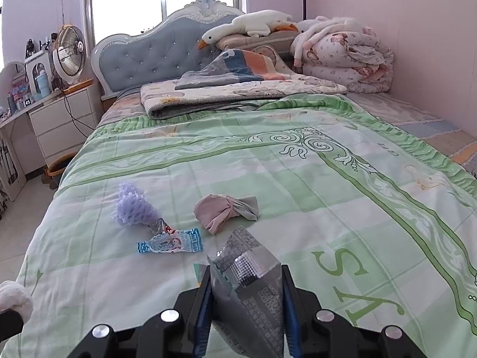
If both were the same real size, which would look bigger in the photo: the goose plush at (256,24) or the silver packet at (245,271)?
The silver packet.

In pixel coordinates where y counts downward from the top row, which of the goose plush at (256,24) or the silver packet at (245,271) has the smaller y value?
The goose plush.

